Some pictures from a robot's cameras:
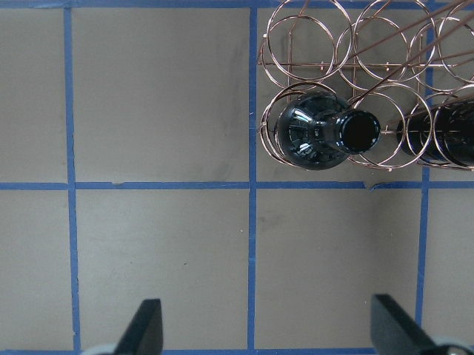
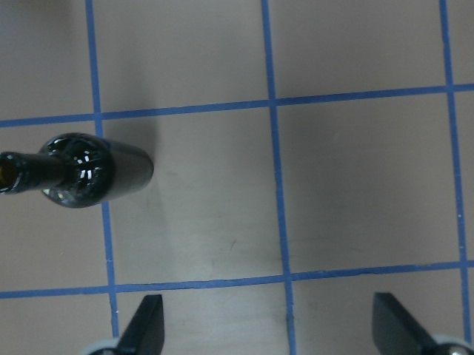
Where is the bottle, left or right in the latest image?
left

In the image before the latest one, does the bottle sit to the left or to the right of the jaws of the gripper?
right

